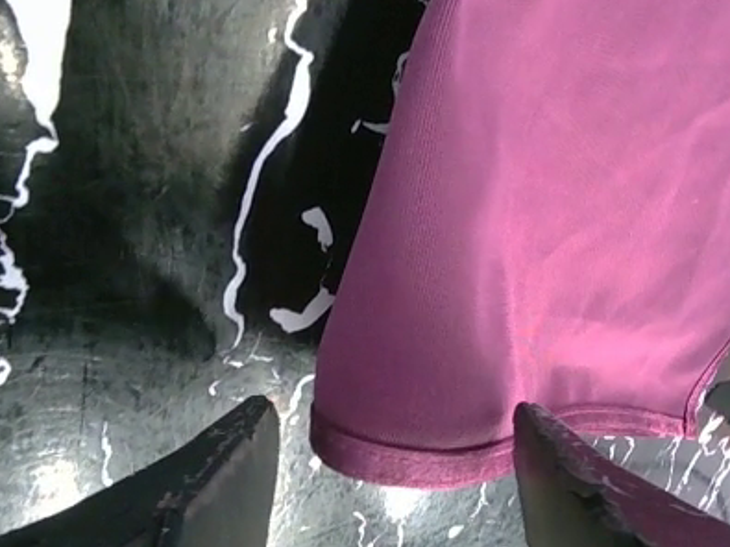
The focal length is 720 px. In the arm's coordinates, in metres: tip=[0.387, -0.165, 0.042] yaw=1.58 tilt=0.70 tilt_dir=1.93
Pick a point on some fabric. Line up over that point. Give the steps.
Fabric: at (662, 60)
Spot straight below the gripper: (400, 414)
Offset right in the picture ≈ 0.101 m
Offset up in the picture ≈ 0.049 m
Picture right, in the arm's axes = (cos(yaw), sin(yaw)) = (cos(1.58), sin(1.58)) = (-0.009, 1.000)
Picture up, in the arm's axes = (-sin(yaw), cos(yaw)) = (-1.000, -0.009)
Move = offset right · picture right + offset up · picture up = 0.101 · (-0.009, 1.000) + 0.049 · (-1.000, -0.009) = (-0.050, 0.101) m
Target = tip + move = (0.387, -0.165) + (-0.050, 0.101) = (0.337, -0.064) m
Distance to move = √((-0.050)² + 0.101²) = 0.113 m
Lined up to begin with (within 0.02 m)? 0.113 ≥ 0.02, so no
